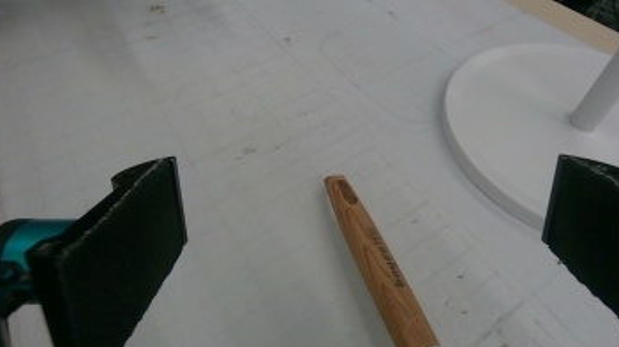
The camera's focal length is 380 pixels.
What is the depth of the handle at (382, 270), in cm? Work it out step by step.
Real size ~ 1.9 cm
Edge pixels: (364, 280), (395, 264)
Size in pixels = sqrt((395 - 364)**2 + (280 - 264)**2) = 35 px
Distance = focal length * real size / size in pixels = 380 * 1.9 / 35 = 20.6 cm
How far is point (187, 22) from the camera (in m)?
0.40
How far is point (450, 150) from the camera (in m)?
0.28
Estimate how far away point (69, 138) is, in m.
0.29
